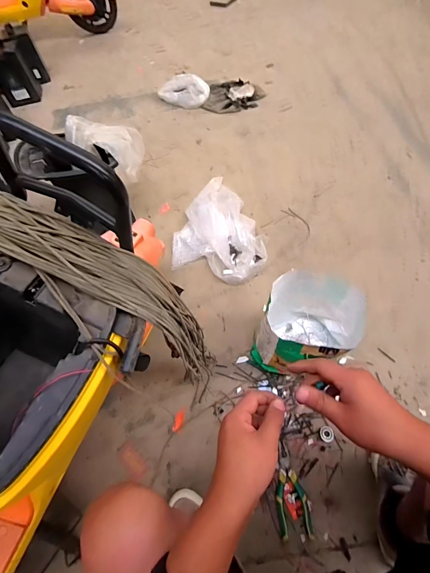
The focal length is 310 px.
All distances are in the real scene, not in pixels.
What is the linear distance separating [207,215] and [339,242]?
0.488m

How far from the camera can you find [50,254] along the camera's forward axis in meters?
0.413

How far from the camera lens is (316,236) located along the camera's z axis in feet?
3.824

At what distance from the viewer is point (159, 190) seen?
134.7 cm

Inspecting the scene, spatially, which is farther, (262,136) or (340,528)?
(262,136)

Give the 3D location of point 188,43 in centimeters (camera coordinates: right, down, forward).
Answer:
(-18.4, -168.0, 217.2)

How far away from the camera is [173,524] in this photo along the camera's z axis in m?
0.382

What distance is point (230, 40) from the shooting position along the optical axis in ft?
6.781

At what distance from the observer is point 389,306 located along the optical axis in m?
0.985

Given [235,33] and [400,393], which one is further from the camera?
[235,33]

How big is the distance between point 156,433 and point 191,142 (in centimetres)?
129.7

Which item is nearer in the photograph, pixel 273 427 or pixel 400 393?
pixel 273 427

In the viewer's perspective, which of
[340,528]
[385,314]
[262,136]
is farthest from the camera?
[262,136]

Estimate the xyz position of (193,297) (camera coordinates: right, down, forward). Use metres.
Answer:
(-0.074, 0.037, 1.062)

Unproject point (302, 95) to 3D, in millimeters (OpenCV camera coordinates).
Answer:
(471, -1031, 1696)

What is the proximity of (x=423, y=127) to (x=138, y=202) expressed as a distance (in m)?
1.356

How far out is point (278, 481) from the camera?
768mm

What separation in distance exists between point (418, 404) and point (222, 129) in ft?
4.632

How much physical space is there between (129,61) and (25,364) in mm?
2120

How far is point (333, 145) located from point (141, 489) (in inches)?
58.47

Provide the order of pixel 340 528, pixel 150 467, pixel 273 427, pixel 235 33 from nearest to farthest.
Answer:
pixel 273 427 → pixel 340 528 → pixel 150 467 → pixel 235 33

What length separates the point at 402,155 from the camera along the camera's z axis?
136.6 centimetres

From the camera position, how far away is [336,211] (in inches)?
47.67
